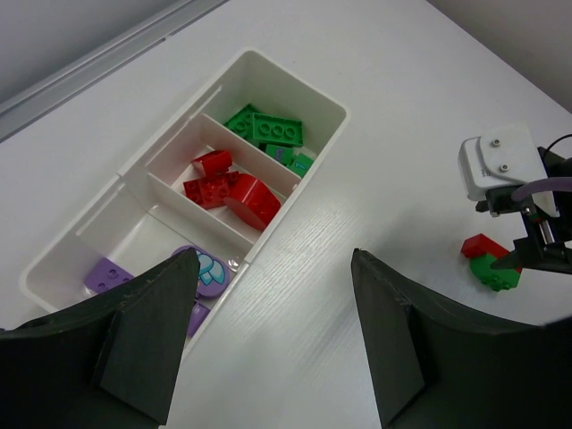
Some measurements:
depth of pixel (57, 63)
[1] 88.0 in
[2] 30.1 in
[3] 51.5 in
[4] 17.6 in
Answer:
[4] 17.6 in
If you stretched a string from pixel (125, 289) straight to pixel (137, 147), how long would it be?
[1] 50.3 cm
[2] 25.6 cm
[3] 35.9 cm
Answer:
[3] 35.9 cm
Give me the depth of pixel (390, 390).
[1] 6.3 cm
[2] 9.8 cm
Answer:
[2] 9.8 cm
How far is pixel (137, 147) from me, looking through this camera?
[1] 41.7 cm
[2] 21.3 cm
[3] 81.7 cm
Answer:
[1] 41.7 cm
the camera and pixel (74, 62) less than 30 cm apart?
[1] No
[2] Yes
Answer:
[1] No
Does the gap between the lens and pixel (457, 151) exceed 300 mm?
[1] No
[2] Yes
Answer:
[2] Yes
